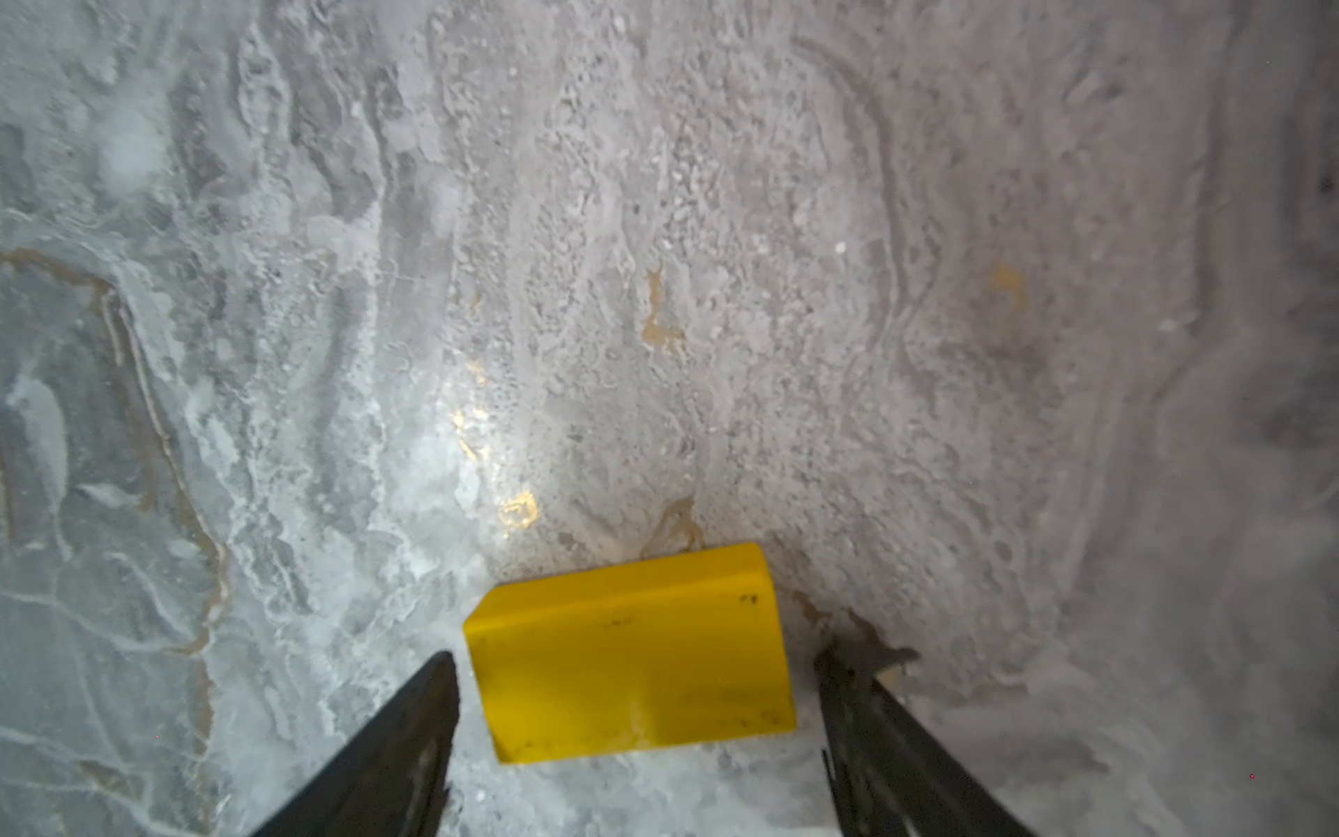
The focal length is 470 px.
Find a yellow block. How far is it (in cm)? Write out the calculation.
Position in the image: (621, 658)
Opposite edges: (479, 685), (781, 635)
Span in pixels = √((781 - 479)² + (685 - 635)²) = 306 px
Physical span ≈ 5.7 cm
Depth = focal length · physical span / span in pixels = 470 · 5.7 / 306 = 8.8 cm
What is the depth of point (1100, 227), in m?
0.079
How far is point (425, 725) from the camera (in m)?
0.081
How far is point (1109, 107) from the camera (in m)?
0.077
